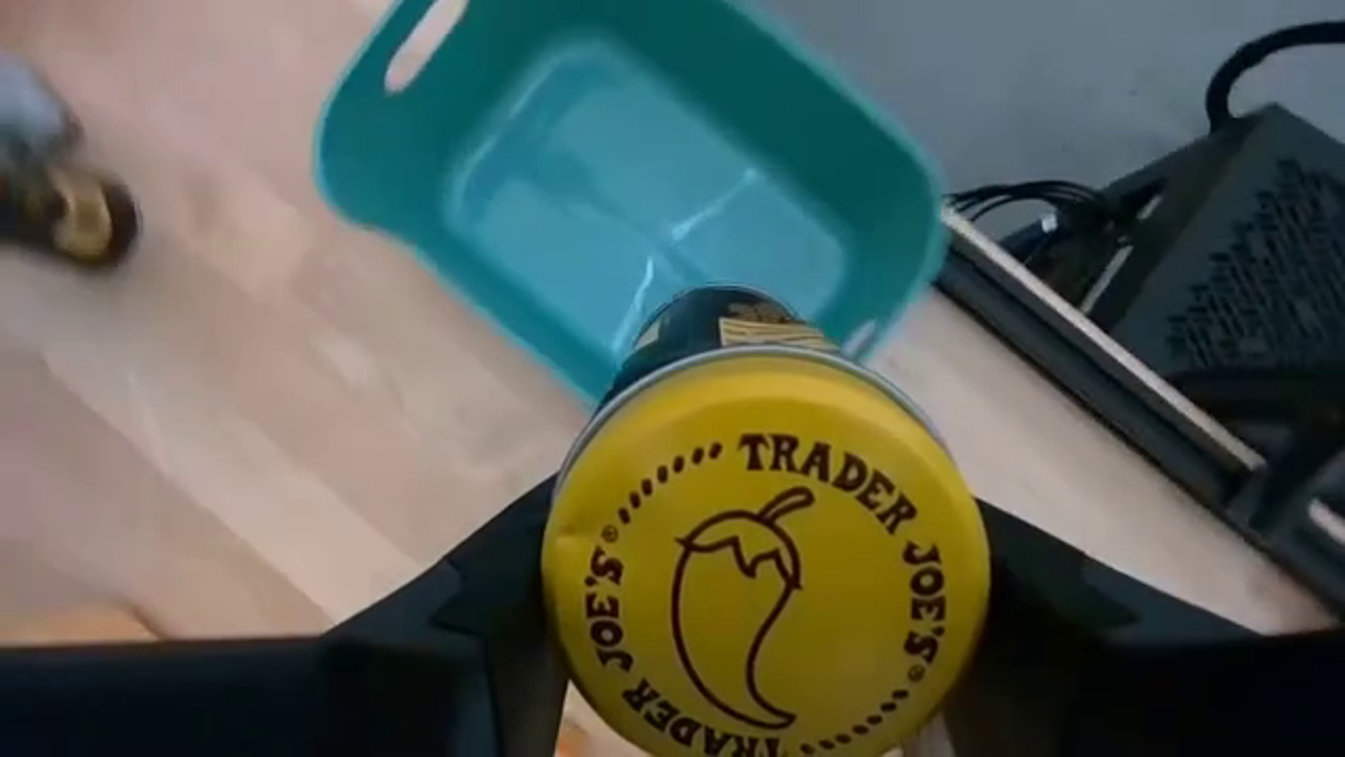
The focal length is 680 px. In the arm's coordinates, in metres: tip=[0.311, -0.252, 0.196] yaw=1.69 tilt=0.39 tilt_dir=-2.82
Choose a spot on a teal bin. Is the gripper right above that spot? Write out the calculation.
Teal bin: pixel (633, 177)
Where the gripper would land: (743, 497)
Gap right in the image: about -0.047 m
Gap up in the image: about 0.115 m
Image right, in the arm's axes = (cos(yaw), sin(yaw)) = (cos(1.69), sin(1.69)) = (-0.119, 0.993)
Image up, in the arm's axes = (-sin(yaw), cos(yaw)) = (-0.993, -0.119)
Move = gap right * image right + gap up * image up = -0.047 * (-0.119, 0.993) + 0.115 * (-0.993, -0.119) = (-0.109, -0.060) m
New position = tip + move = (0.311, -0.252) + (-0.109, -0.060) = (0.202, -0.312) m
Distance to move = sqrt((-0.109)^2 + (-0.060)^2) = 0.124 m
Lined up (within 0.02 m)? 0.124 >= 0.02, so no
